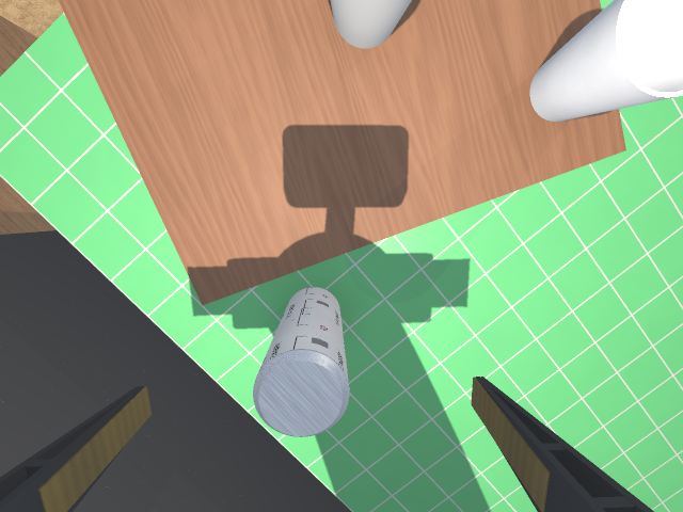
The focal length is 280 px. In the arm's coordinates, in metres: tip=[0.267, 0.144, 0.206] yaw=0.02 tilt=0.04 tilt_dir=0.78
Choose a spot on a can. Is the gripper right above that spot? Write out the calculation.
Can: pixel (304, 368)
Going straight down, the gripper lands at: (323, 273)
Error right in the image ~ -0.008 m
Error up in the image ~ -0.021 m
Image right, in the arm's axes = (cos(yaw), sin(yaw)) = (cos(0.02), sin(0.02)) = (1.000, 0.020)
Image up, in the arm's axes = (-sin(yaw), cos(yaw)) = (-0.020, 1.000)
Move = error right * image right + error up * image up = -0.008 * (1.000, 0.020) + (-0.021) * (-0.020, 1.000) = (-0.008, -0.021) m
Target = tip + move = (0.267, 0.144) + (-0.008, -0.021) = (0.259, 0.123) m
Length of the move = sqrt((-0.008)**2 + (-0.021)**2) = 0.022 m
Lined up (within 0.02 m)? 0.022 >= 0.02, so no
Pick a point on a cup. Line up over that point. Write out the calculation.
Cup: pixel (602, 66)
Going straight down, the gripper lands at: (323, 273)
Error right in the image ~ 0.188 m
Error up in the image ~ 0.149 m
Image right, in the arm's axes = (cos(yaw), sin(yaw)) = (cos(0.02), sin(0.02)) = (1.000, 0.020)
Image up, in the arm's axes = (-sin(yaw), cos(yaw)) = (-0.020, 1.000)
Move = error right * image right + error up * image up = 0.188 * (1.000, 0.020) + 0.149 * (-0.020, 1.000) = (0.185, 0.153) m
Target = tip + move = (0.267, 0.144) + (0.185, 0.153) = (0.452, 0.297) m
Length of the move = sqrt(0.185**2 + 0.153**2) = 0.240 m
Lined up to begin with (within 0.02 m)? 0.240 >= 0.02, so no
